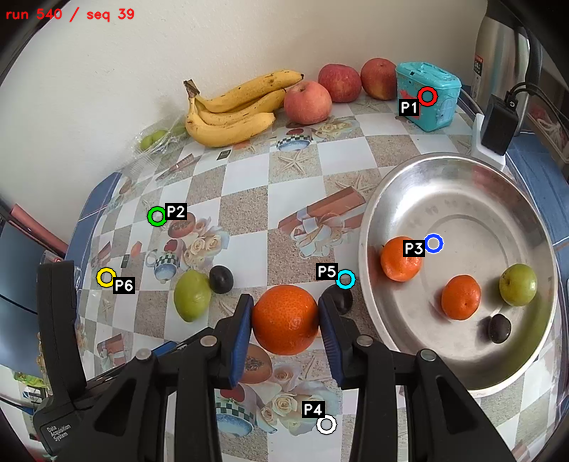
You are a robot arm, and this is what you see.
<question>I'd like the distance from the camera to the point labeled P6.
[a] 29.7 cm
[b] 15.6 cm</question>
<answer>[a] 29.7 cm</answer>
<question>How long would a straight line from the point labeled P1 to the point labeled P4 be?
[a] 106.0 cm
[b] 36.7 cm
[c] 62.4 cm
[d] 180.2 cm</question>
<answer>[b] 36.7 cm</answer>
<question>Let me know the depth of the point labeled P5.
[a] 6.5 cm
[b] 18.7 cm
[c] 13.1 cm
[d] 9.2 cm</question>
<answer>[b] 18.7 cm</answer>
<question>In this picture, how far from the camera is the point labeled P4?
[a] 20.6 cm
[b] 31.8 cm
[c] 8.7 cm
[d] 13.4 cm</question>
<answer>[d] 13.4 cm</answer>
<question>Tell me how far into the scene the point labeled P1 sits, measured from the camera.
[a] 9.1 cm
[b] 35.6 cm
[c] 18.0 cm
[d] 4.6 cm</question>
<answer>[c] 18.0 cm</answer>
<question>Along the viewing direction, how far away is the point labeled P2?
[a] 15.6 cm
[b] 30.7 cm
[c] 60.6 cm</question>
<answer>[b] 30.7 cm</answer>
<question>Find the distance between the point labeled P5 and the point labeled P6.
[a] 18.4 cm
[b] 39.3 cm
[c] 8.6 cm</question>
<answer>[b] 39.3 cm</answer>
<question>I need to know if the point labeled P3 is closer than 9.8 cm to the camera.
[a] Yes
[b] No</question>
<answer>[b] No</answer>
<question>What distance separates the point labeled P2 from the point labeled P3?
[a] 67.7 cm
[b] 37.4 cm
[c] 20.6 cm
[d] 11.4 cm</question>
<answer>[b] 37.4 cm</answer>
